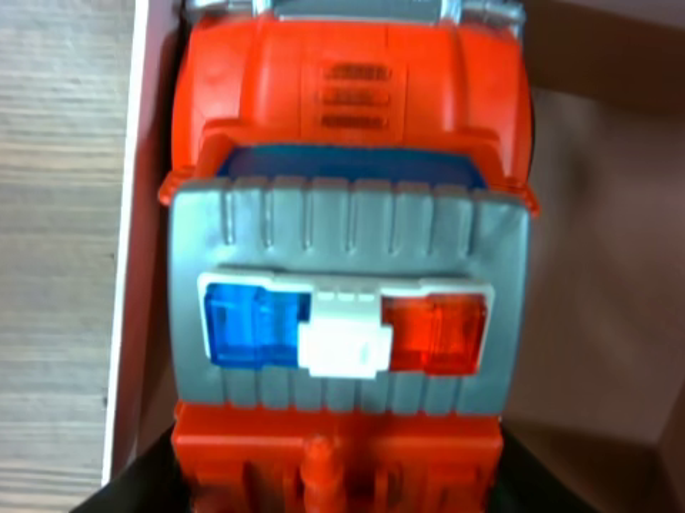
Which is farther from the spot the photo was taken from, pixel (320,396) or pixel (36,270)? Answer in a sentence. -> Pixel (36,270) is the farther one.
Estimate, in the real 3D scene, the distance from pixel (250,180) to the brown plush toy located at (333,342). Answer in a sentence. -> I can't spot any brown plush toy.
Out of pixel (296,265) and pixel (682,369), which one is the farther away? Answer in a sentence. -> Pixel (682,369) is deeper.
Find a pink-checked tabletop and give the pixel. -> I can't find the pink-checked tabletop in this picture.
